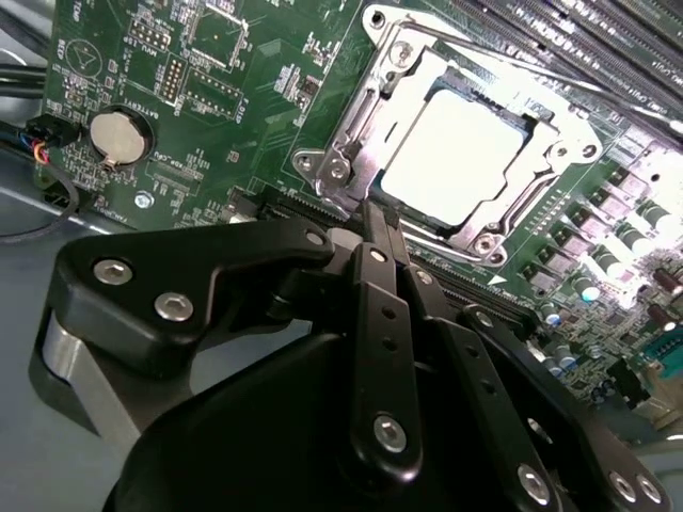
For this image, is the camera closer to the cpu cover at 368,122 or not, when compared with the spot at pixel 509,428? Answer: No
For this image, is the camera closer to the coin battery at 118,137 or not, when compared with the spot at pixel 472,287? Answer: Yes
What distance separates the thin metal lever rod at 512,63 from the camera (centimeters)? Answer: 14.3 centimeters
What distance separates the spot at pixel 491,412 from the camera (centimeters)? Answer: 7.5 centimeters
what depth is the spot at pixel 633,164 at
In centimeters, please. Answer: 16.3 centimeters
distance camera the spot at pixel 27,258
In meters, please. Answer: 0.149 meters
